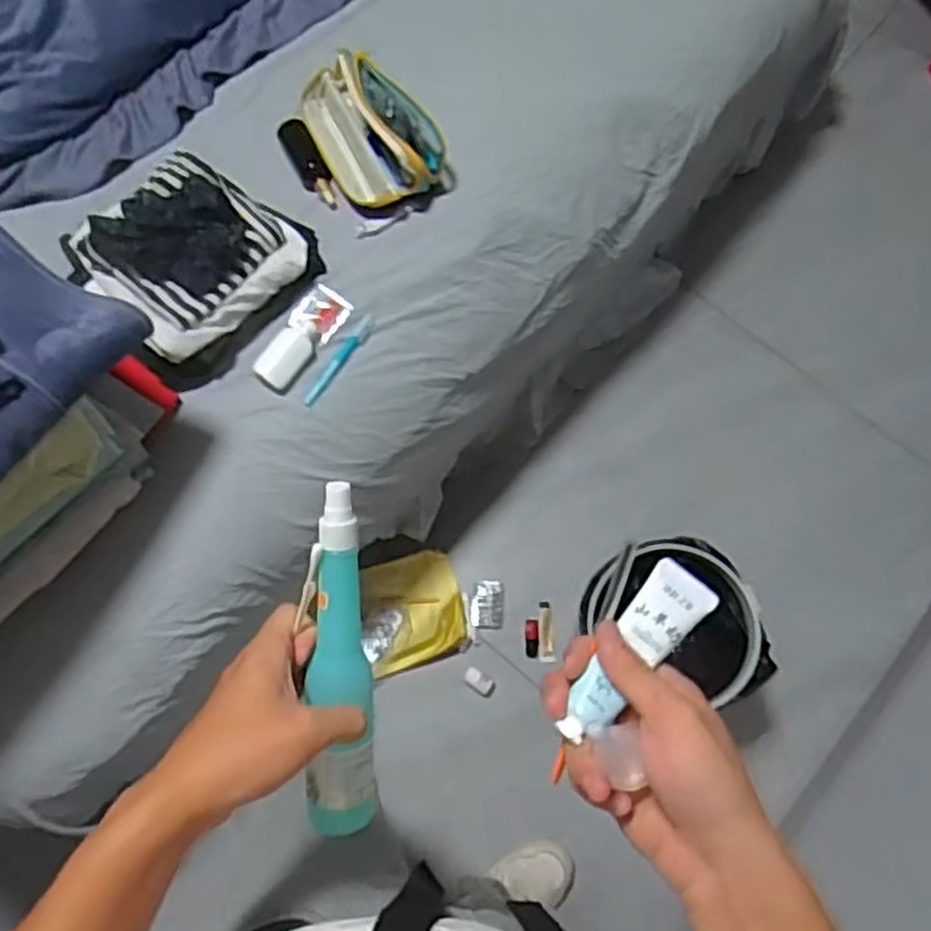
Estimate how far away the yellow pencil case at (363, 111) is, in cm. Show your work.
Edge pixels: (313, 76), (425, 193)
True size ~ 21.5 cm
Size in pixels = sqrt((425 - 313)**2 + (193 - 76)**2) = 162 px
Focal length ~ 790 px
Distance from the camera = focal length * true size / size in pixels = 790 * 21.5 / 162 = 104.8 cm
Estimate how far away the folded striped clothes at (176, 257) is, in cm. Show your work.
Edge pixels: (152, 352), (313, 230)
True size ~ 25.0 cm
Size in pixels = sqrt((313 - 152)**2 + (352 - 230)**2) = 202 px
Distance from the camera = focal length * true size / size in pixels = 790 * 25.0 / 202 = 97.8 cm
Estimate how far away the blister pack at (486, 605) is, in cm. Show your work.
Edge pixels: (486, 579), (486, 630)
True size ~ 9.0 cm
Size in pixels = 630 - 579 = 51 px
Distance from the camera = focal length * true size / size in pixels = 790 * 9.0 / 51 = 139.4 cm
